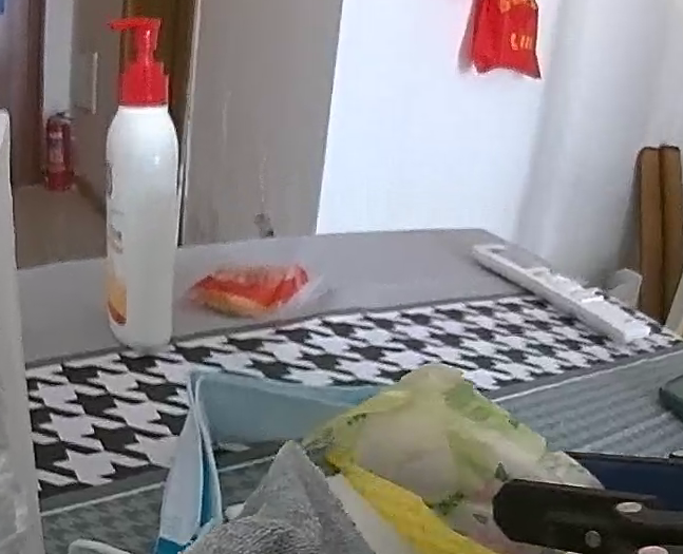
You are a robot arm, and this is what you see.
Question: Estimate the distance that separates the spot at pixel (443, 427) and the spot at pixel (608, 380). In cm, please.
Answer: About 31.4cm.

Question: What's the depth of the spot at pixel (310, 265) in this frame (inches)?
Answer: About 22.2in.

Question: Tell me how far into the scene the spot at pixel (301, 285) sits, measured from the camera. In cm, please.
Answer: About 46.9cm.

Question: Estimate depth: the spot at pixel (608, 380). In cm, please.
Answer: About 46.0cm.

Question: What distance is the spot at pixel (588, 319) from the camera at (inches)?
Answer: About 21.3in.

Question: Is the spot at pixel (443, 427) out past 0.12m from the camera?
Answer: Yes.

